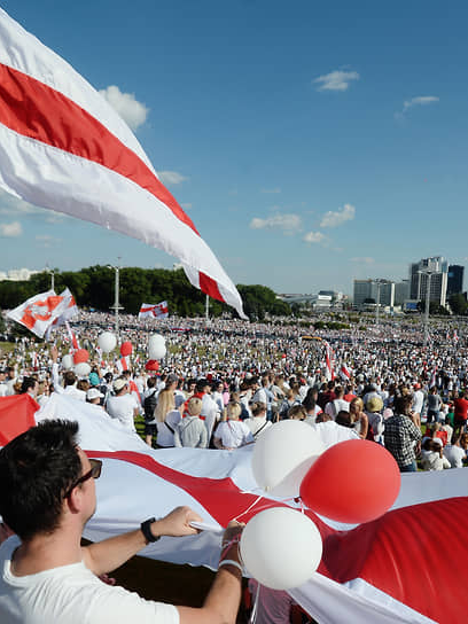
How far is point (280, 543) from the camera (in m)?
1.65
